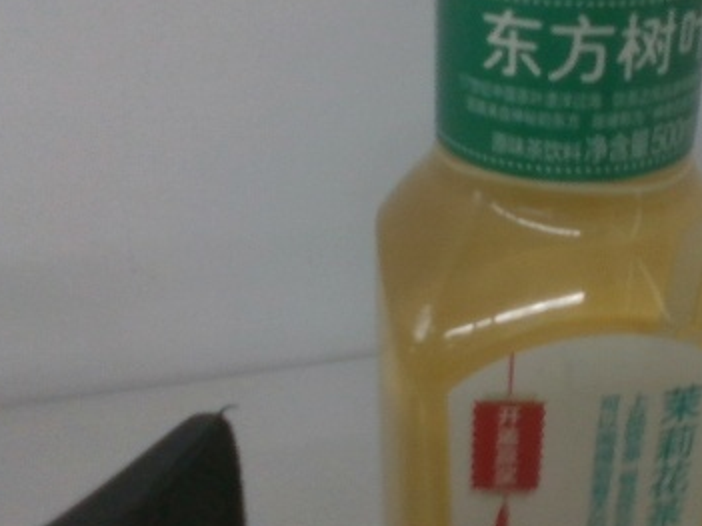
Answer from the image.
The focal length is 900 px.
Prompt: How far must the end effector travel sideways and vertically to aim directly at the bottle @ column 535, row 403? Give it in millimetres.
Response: 4 millimetres right and 0 millimetres up, roughly.

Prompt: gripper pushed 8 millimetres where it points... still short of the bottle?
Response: yes

